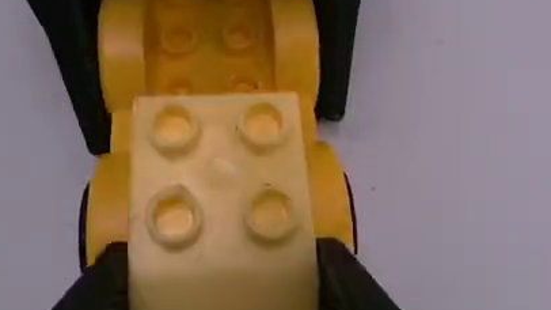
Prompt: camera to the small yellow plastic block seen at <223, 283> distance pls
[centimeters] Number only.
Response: 8.8

